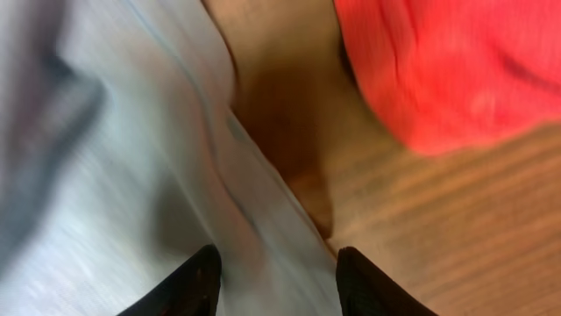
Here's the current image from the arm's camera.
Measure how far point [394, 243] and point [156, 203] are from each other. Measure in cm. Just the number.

9.0

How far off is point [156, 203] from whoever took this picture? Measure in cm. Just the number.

10.1

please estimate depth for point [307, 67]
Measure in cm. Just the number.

8.9

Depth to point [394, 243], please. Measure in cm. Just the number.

10.9

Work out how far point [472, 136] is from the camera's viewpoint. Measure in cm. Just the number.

9.0

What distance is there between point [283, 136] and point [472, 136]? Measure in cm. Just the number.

6.1

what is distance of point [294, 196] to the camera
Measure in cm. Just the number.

10.2

